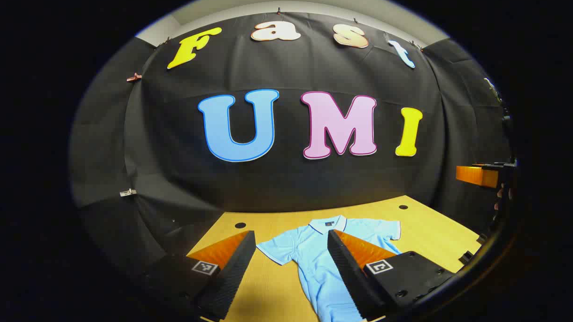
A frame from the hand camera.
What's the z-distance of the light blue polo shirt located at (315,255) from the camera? approximately 0.387 m
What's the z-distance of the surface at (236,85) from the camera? approximately 0.535 m
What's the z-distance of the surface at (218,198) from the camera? approximately 0.664 m
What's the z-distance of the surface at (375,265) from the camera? approximately 0.059 m
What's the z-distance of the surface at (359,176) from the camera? approximately 0.652 m
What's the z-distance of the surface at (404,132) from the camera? approximately 0.593 m
